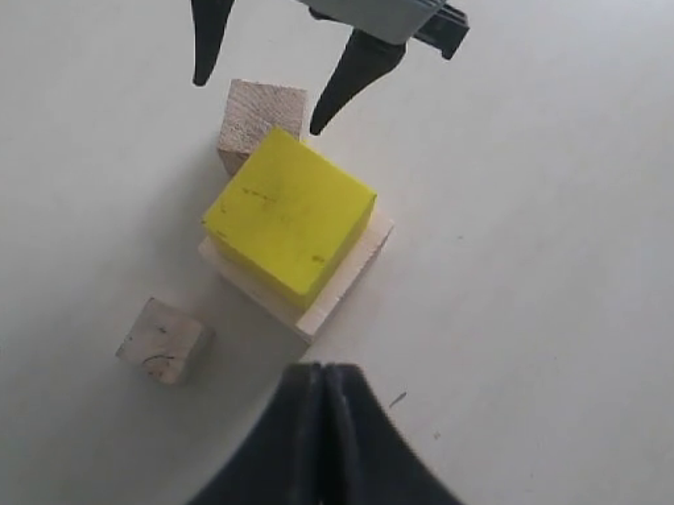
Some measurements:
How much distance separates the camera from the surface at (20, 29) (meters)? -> Somewhere near 0.46 m.
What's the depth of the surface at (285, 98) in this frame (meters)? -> Somewhere near 0.40 m.
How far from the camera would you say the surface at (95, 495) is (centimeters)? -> Depth: 40 cm.
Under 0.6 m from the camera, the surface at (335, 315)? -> Yep
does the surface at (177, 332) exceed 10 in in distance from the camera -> Yep
